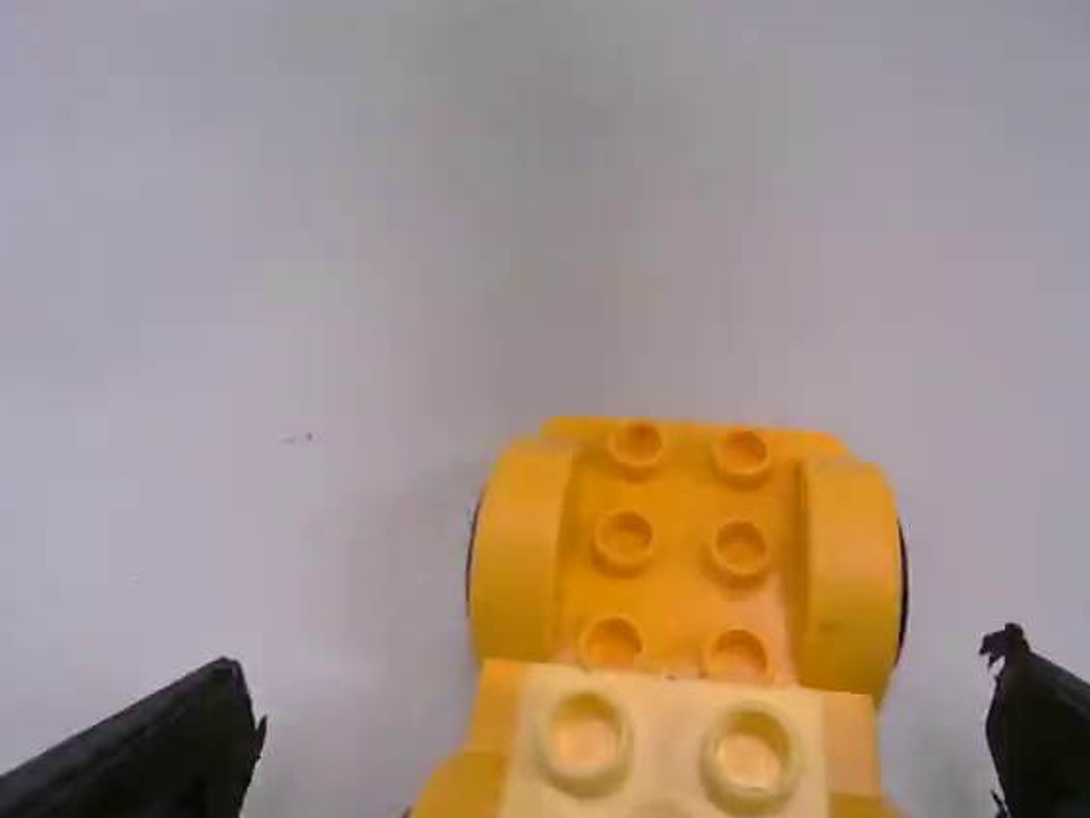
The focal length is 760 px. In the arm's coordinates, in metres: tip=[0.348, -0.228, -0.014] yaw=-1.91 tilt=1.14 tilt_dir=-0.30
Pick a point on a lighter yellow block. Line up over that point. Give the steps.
Lighter yellow block: pixel (661, 786)
Going straight down, the gripper lands at: (623, 697)
Error right in the image ~ 0.005 m
Error up in the image ~ -0.014 m
Image right, in the arm's axes = (cos(yaw), sin(yaw)) = (cos(-1.91), sin(-1.91)) = (-0.333, -0.943)
Image up, in the arm's axes = (-sin(yaw), cos(yaw)) = (0.943, -0.333)
Move = error right * image right + error up * image up = 0.005 * (-0.333, -0.943) + (-0.014) * (0.943, -0.333) = (-0.015, 0.000) m
Target = tip + move = (0.348, -0.228) + (-0.015, 0.000) = (0.333, -0.228) m
Distance to move = sqrt((-0.015)**2 + 0.000**2) = 0.015 m
Lined up before moving (within 0.02 m)? 0.015 < 0.02, so yes
